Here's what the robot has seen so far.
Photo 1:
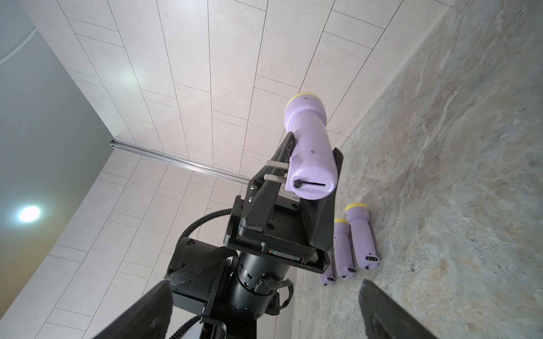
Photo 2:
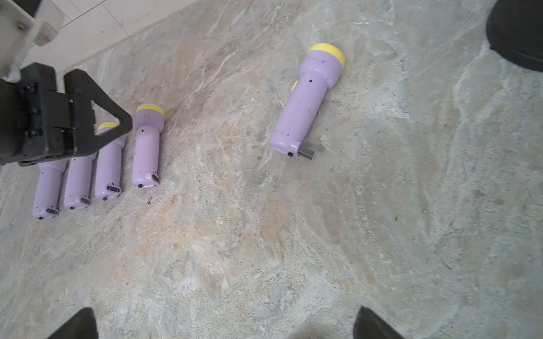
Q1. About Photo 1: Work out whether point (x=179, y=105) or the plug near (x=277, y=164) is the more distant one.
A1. Point (x=179, y=105)

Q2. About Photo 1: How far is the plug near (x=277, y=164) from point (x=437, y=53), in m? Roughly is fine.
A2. 0.42m

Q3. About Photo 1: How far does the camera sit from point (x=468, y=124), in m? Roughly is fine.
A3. 0.26m

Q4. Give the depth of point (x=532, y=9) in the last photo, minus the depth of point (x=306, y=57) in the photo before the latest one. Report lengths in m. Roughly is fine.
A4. -0.17m

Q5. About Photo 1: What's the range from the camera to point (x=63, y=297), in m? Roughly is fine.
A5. 0.64m

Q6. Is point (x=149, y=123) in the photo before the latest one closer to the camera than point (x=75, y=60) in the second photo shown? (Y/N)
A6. N

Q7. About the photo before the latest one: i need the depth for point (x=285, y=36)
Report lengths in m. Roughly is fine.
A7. 0.44m

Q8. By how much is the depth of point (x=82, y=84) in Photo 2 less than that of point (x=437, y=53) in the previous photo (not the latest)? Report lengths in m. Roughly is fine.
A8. 0.14m

